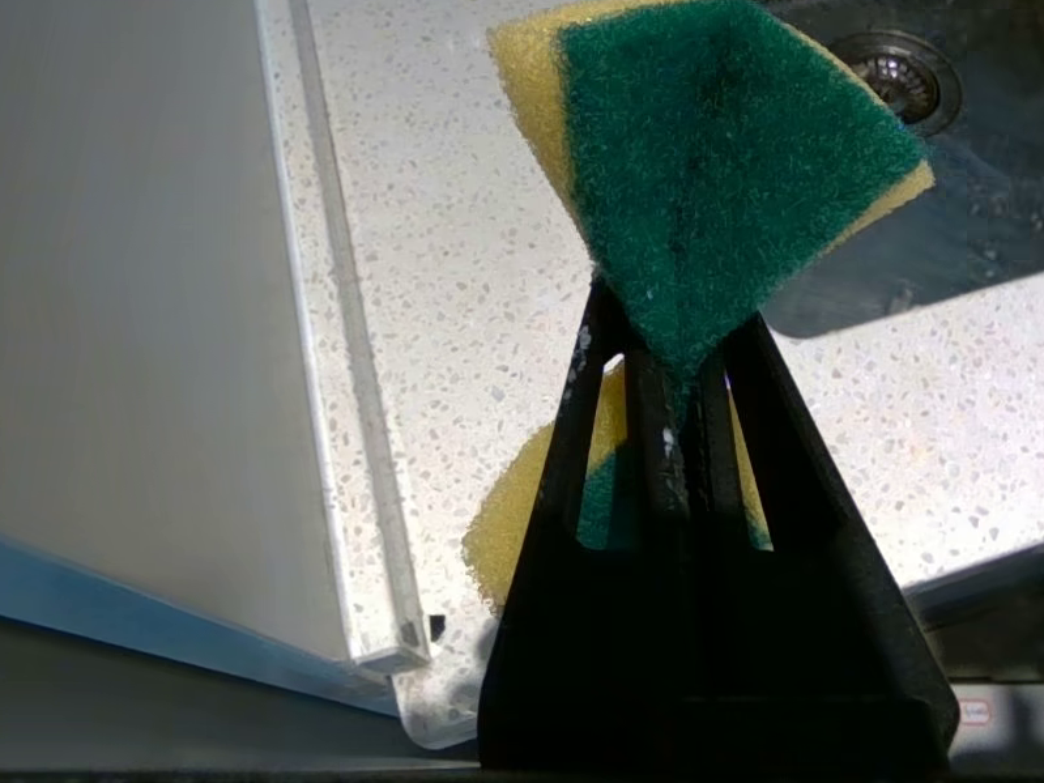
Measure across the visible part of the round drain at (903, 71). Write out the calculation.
Real size ≈ 10.4 cm
Endpoints: (865, 33), (952, 118)
Size in pixels = sqrt((952 - 865)^2 + (118 - 33)^2) = 122 px
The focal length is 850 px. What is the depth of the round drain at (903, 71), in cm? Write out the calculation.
Depth = focal length * real size / size in pixels = 850 * 10.4 / 122 = 72.5 cm
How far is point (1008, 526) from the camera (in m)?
0.30
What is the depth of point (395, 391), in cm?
33.7
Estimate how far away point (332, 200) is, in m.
0.38
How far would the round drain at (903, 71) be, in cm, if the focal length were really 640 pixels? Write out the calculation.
Depth = focal length * real size / size in pixels = 640 * 10.4 / 122 = 54.6 cm
